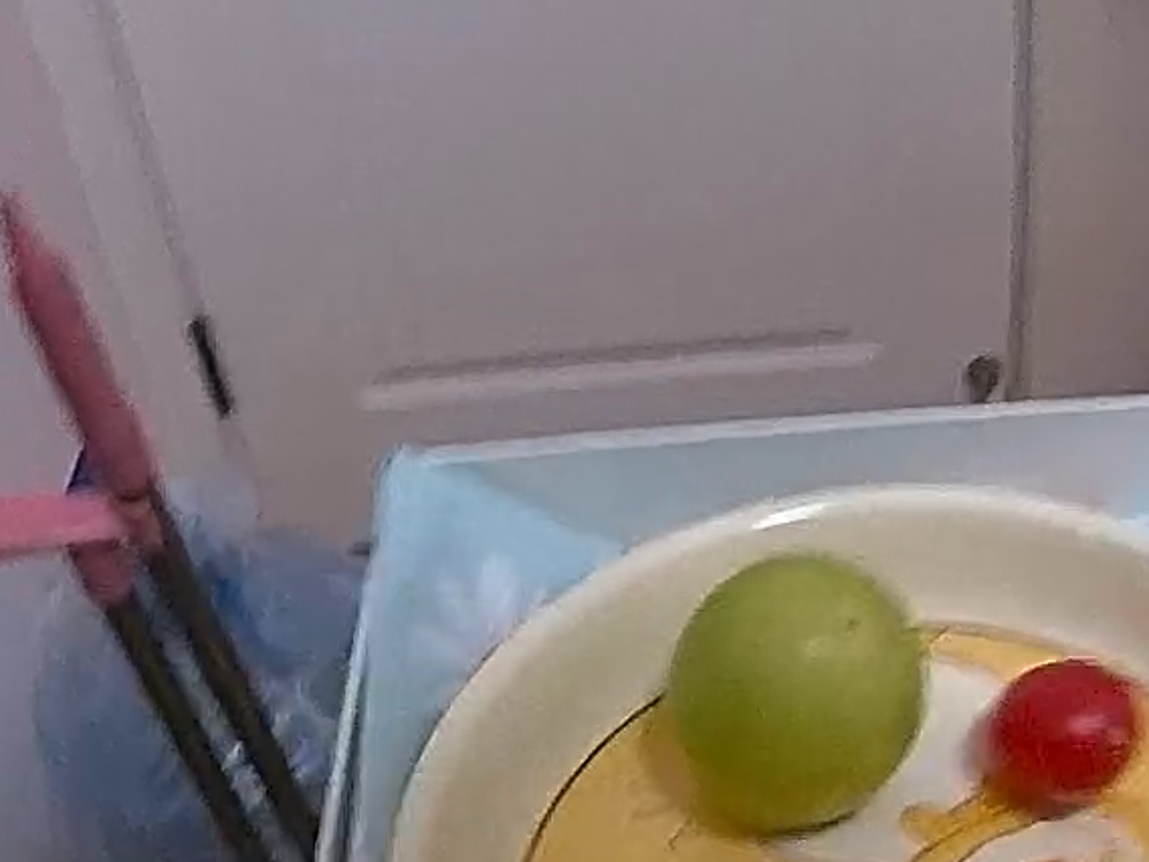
Input: If the aim is to nudge the green fruit at [796, 675] so it ends up nearer the small red fruit at [1067, 729], should the gripper contact the green fruit at [796, 675] on its left or right side from the camera's perspective?
A. right
B. left
Output: B. left
Input: Coming at the green fruit at [796, 675] from the same side as the small red fruit at [1067, 729]: is that the left or right in the camera image?
A. right
B. left
Output: A. right
